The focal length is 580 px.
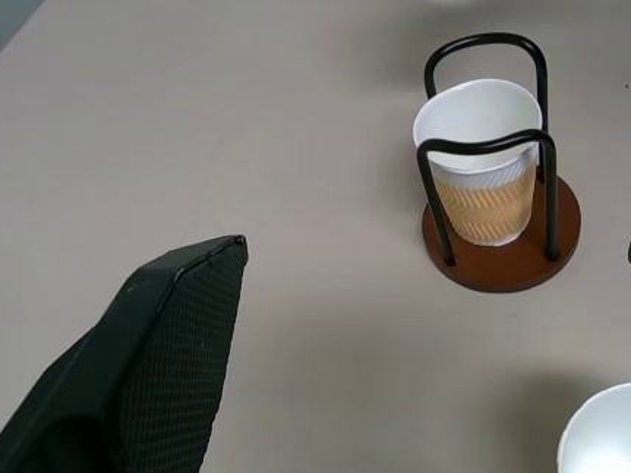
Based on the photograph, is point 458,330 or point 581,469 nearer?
point 581,469

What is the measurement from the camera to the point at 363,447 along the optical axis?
317 millimetres

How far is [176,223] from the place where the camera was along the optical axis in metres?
0.467

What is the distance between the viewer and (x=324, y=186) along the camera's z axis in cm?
43.7

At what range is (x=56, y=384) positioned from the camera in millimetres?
65

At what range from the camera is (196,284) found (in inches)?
3.27

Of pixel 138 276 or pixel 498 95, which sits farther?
pixel 498 95

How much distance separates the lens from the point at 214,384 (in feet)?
0.293

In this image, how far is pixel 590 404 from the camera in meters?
0.219

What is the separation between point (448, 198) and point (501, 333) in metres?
0.085

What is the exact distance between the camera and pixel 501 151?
277 mm

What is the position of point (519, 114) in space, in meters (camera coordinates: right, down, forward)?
(0.110, -0.066, 0.301)

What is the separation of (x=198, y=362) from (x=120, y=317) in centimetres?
1.5

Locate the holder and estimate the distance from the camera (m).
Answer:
[489,179], 0.287 m

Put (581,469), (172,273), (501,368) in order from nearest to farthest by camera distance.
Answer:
(172,273)
(581,469)
(501,368)

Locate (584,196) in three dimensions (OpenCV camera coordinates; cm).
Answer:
(17.6, -2.6, 36.1)
